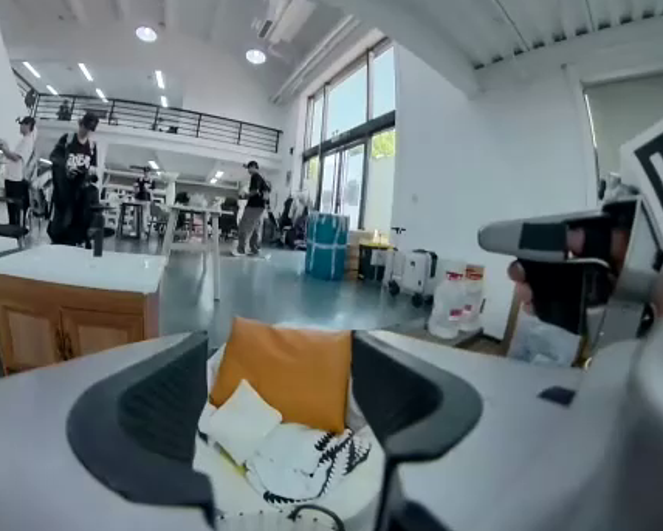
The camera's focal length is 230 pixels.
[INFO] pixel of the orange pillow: 287,375
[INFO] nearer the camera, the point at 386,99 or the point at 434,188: the point at 434,188
